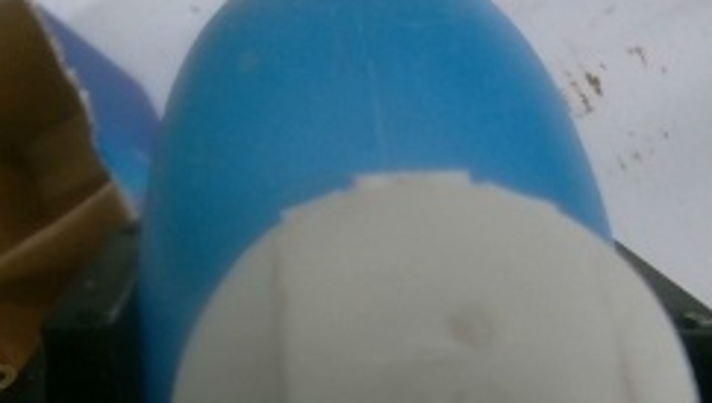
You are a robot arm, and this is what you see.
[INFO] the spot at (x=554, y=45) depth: 434 millimetres
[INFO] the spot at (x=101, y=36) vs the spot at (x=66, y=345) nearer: the spot at (x=66, y=345)
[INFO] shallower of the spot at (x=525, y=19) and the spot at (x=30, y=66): the spot at (x=30, y=66)
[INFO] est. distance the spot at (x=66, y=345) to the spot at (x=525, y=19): 413 millimetres
